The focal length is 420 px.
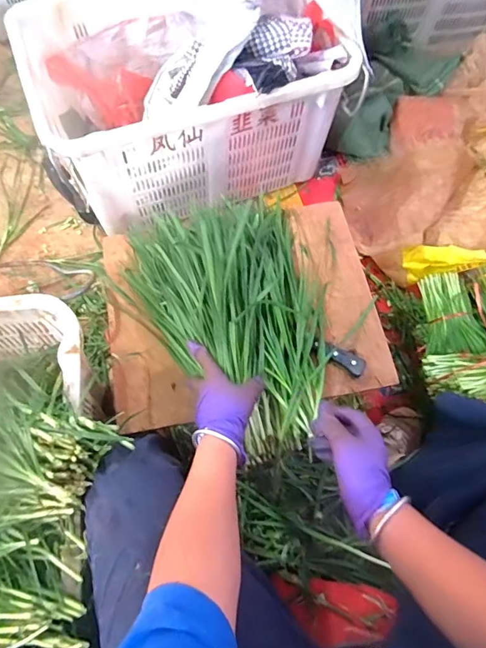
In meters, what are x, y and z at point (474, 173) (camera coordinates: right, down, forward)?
(0.627, -0.408, 1.161)

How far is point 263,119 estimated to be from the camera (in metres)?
0.910

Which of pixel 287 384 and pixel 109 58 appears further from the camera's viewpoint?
pixel 109 58

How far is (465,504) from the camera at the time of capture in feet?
1.764

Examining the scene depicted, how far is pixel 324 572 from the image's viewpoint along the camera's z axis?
63.1 centimetres

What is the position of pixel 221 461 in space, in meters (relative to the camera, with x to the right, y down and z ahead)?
(-0.025, 0.154, 0.468)

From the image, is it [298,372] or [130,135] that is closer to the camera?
[298,372]

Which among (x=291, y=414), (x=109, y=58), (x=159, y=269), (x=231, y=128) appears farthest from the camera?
(x=109, y=58)

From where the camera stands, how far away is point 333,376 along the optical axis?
0.689m

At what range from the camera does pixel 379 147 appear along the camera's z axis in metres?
1.214

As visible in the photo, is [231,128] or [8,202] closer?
[231,128]

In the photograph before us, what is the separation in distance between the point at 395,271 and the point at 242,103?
0.526 m

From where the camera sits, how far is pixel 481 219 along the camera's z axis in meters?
1.070

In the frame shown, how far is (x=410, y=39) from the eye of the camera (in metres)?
1.307

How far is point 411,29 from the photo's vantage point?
1.292 metres

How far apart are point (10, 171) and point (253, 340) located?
99.5 cm

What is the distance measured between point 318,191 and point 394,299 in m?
0.375

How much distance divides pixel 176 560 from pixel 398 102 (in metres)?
1.299

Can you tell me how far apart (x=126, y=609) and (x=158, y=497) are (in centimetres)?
10.3

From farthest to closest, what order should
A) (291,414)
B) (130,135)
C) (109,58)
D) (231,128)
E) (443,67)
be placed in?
1. (443,67)
2. (109,58)
3. (231,128)
4. (130,135)
5. (291,414)

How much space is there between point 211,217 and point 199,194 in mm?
368

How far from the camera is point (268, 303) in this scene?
657 millimetres

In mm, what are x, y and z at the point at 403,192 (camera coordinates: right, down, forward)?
(415, -340, 1102)
